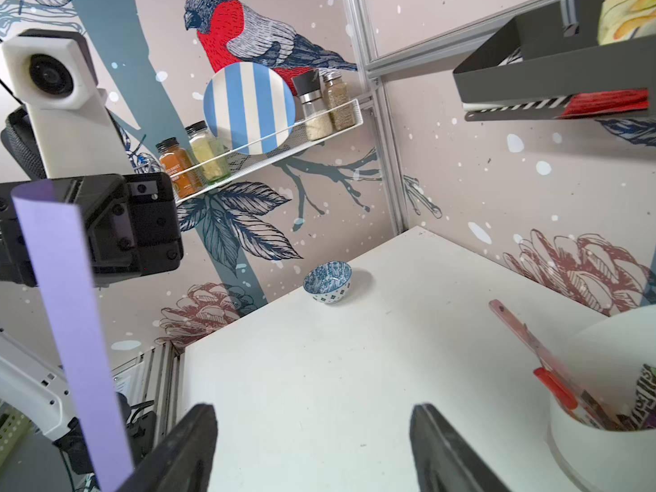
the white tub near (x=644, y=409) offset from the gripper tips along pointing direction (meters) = 0.142
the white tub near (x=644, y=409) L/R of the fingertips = right
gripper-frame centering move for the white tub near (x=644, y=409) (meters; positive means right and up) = 0.332, -0.184
